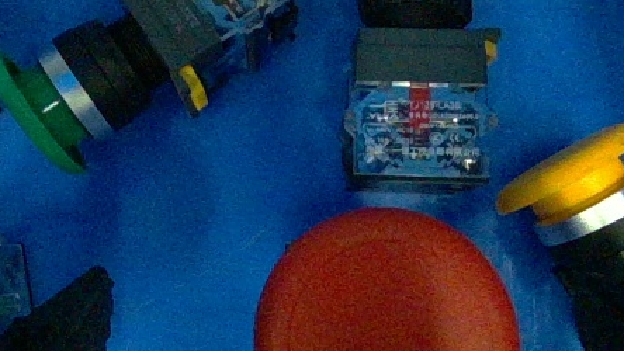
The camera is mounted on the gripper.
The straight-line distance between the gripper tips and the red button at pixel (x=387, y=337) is 2.5 cm.
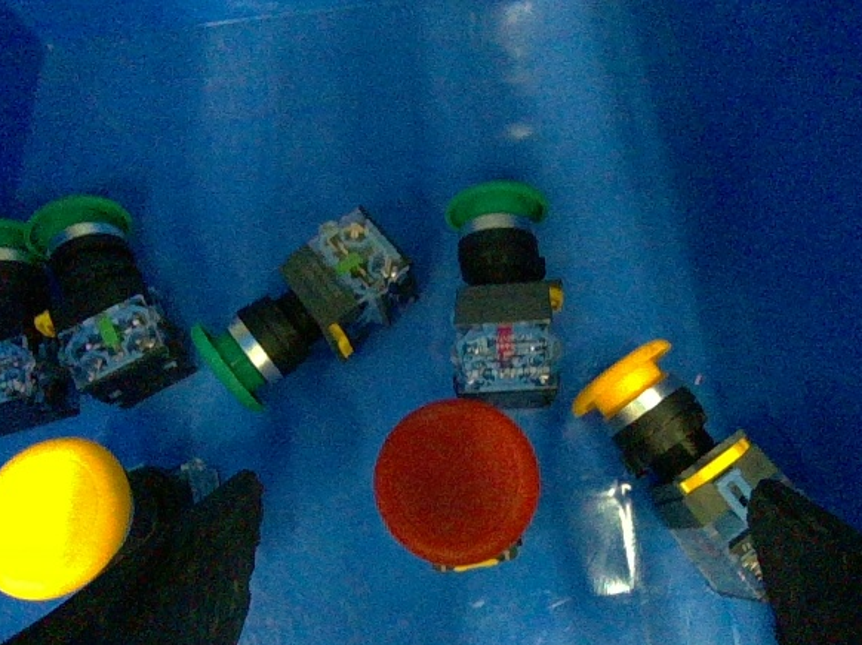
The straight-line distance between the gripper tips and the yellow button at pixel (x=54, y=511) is 10.9 cm.
